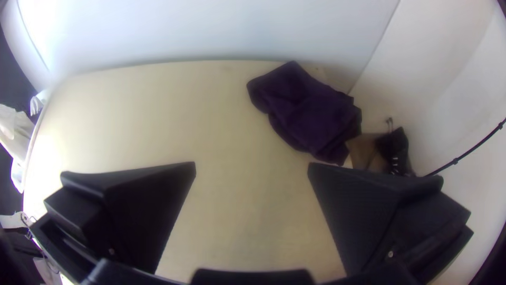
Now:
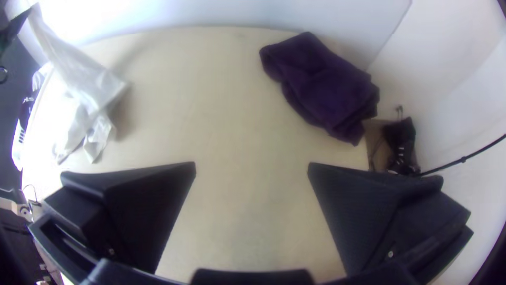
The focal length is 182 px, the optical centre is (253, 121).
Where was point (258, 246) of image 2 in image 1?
[256, 264]
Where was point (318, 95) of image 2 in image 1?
[302, 123]
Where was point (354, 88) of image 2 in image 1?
[336, 113]
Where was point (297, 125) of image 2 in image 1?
[284, 152]
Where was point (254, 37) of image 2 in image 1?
[241, 69]
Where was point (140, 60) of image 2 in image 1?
[135, 95]
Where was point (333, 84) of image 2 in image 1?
[316, 111]
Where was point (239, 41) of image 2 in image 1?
[227, 75]
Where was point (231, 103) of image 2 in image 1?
[222, 135]
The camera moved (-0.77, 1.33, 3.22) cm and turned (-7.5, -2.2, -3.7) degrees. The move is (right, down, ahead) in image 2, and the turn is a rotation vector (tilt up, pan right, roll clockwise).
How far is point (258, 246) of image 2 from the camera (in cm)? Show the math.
Match in image 1: (256, 264)
Lens distortion: too large to triangulate
Depth by eye ≈ 27.0 cm
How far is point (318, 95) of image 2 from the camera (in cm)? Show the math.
Match in image 1: (302, 123)
Lens distortion: small
With the camera's turn undone = (302, 123) rotated by (7.5, 2.2, 3.7) degrees = (310, 102)
Shift in x = 310 - 318 = -8 px, too small to triangulate
Depth by eye ≈ 34.0 cm
